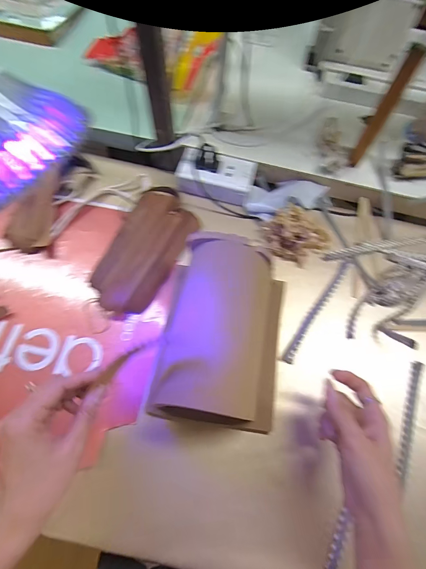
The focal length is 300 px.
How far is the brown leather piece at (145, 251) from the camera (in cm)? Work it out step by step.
Endpoints: (178, 194), (105, 311)
True span ≈ 20.9 cm
Apparent span = sqrt((178 - 105)^2 + (311 - 194)^2) = 138 px
Distance from the camera = focal length * true span / apparent span = 300 * 20.9 / 138 = 45.4 cm
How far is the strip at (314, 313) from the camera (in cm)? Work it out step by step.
Endpoints: (345, 260), (285, 363)
True span ≈ 17.7 cm
Apparent span = sqrt((345 - 285)^2 + (363 - 260)^2) = 119 px
Distance from the camera = focal length * true span / apparent span = 300 * 17.7 / 119 = 44.6 cm
